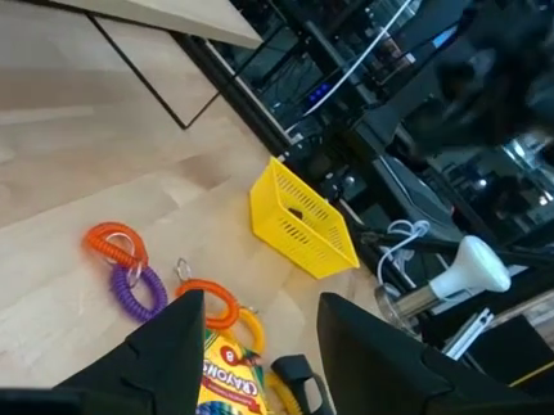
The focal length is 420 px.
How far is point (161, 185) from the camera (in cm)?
43.8
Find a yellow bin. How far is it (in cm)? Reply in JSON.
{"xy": [297, 222], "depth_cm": 49.4}
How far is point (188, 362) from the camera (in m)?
0.080
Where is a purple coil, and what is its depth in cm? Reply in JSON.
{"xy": [136, 310], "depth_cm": 30.3}
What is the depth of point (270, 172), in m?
0.541
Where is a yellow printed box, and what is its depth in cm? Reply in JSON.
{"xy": [232, 410], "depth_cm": 28.5}
